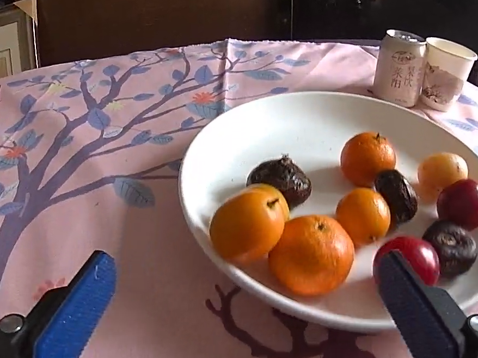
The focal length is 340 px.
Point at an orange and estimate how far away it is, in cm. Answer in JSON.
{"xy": [247, 223], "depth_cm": 15.7}
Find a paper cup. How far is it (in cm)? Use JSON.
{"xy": [446, 76], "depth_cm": 35.9}
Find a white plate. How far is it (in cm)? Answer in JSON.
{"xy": [305, 115], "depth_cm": 32.7}
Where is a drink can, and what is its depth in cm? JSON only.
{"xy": [399, 69], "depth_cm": 36.6}
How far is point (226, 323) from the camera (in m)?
0.173
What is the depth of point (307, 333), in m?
0.168
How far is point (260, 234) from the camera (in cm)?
15.8
